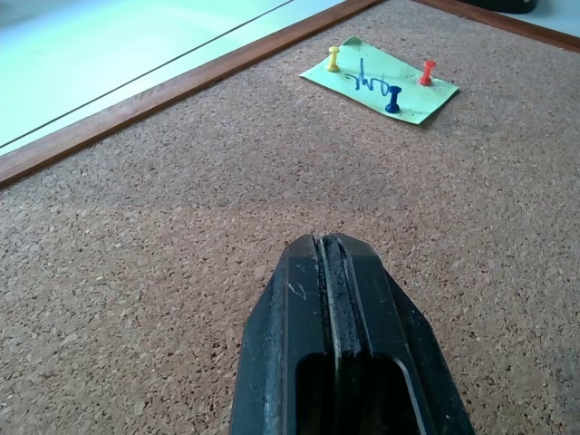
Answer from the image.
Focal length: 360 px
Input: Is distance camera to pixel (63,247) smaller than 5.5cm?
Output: No
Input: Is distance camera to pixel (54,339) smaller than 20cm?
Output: Yes
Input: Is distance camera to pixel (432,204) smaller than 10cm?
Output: No
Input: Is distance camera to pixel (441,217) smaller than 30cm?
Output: Yes
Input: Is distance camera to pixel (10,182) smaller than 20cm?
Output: Yes
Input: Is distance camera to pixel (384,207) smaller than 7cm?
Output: No
